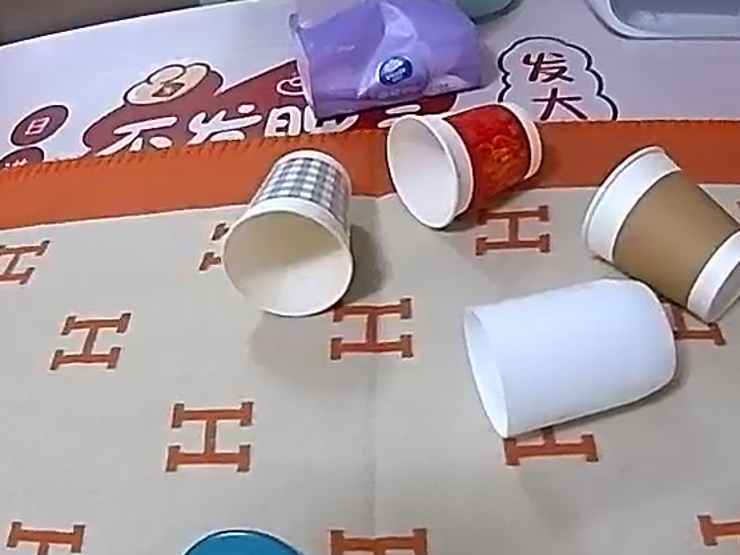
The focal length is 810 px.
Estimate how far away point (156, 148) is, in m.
0.61
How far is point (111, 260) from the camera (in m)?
0.53
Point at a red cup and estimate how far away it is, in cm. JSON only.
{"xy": [459, 159], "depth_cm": 46.2}
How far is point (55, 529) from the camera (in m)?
0.40
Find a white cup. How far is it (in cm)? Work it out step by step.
Location: (578, 352)
Edges: (554, 290), (590, 414)
Size in the image = sqrt((590 - 554)^2 + (414 - 290)^2) = 129 px
True size ≈ 6.2 cm
Depth = focal length * true size / size in the image = 810 * 6.2 / 129 = 38.9 cm
